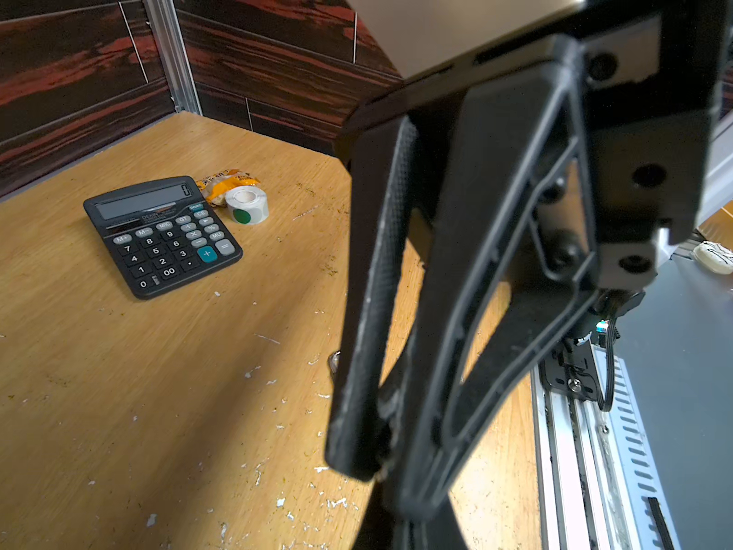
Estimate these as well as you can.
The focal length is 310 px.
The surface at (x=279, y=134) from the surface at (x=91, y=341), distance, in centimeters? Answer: 50.6 centimeters
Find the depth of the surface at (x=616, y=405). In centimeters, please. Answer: 32.6 centimeters
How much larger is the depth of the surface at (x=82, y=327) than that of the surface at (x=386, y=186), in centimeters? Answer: 27.9 centimeters
